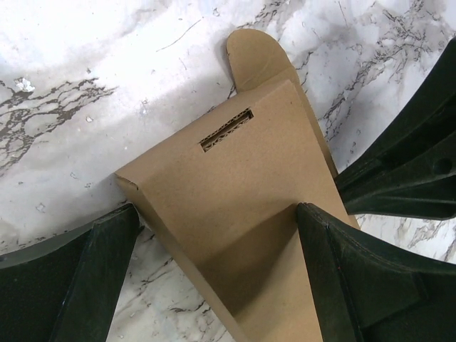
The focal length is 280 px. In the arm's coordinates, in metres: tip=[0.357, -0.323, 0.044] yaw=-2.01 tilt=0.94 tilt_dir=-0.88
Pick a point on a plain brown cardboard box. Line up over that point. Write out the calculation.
Plain brown cardboard box: at (219, 204)
Where the gripper would land: (217, 209)
Offset right in the image ~ -0.011 m
Offset up in the image ~ 0.007 m
Image right, in the arm's axes = (cos(yaw), sin(yaw)) = (cos(-2.01), sin(-2.01)) = (-0.425, -0.905)
Image up, in the arm's axes = (-sin(yaw), cos(yaw)) = (0.905, -0.425)
Move = offset right * image right + offset up * image up = -0.011 * (-0.425, -0.905) + 0.007 * (0.905, -0.425) = (0.011, 0.007) m
Goal = tip + move = (0.357, -0.323) + (0.011, 0.007) = (0.368, -0.316) m
Distance to move = sqrt(0.011**2 + 0.007**2) = 0.013 m
Lined up before moving (within 0.02 m)? 0.013 < 0.02, so yes
